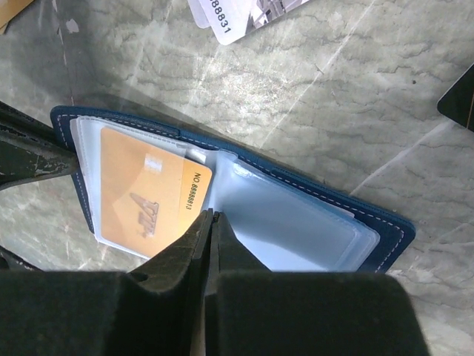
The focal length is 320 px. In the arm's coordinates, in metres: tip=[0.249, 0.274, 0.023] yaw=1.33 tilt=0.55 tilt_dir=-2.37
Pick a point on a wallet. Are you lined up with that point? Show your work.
Wallet: at (307, 228)
Where the gripper would land: (225, 201)
Offset right in the image: about 0.042 m
Offset up in the image: about 0.006 m (measured parallel to the ground, though from here the point appears below the landing spot)
Image right, in the arm's axes = (cos(yaw), sin(yaw)) = (cos(1.33), sin(1.33)) = (0.238, 0.971)
Image up, in the arm's axes = (-sin(yaw), cos(yaw)) = (-0.971, 0.238)
Move = offset right * image right + offset up * image up = 0.042 * (0.238, 0.971) + 0.006 * (-0.971, 0.238) = (0.004, 0.042) m
Goal = tip + move = (0.249, 0.274) + (0.004, 0.042) = (0.253, 0.316) m
Length of the move = sqrt(0.004^2 + 0.042^2) = 0.042 m
Lined up (within 0.02 m)? 0.042 >= 0.02, so no
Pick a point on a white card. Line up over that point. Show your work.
White card: at (235, 16)
Where the gripper would land: (225, 201)
Offset right in the image: about 0.007 m
Offset up in the image: about 0.084 m
Image right, in the arm's axes = (cos(yaw), sin(yaw)) = (cos(1.33), sin(1.33)) = (0.238, 0.971)
Image up, in the arm's axes = (-sin(yaw), cos(yaw)) = (-0.971, 0.238)
Move = offset right * image right + offset up * image up = 0.007 * (0.238, 0.971) + 0.084 * (-0.971, 0.238) = (-0.080, 0.027) m
Goal = tip + move = (0.249, 0.274) + (-0.080, 0.027) = (0.169, 0.301) m
Length of the move = sqrt((-0.080)^2 + 0.027^2) = 0.084 m
Lined up already (within 0.02 m)? 0.084 >= 0.02, so no
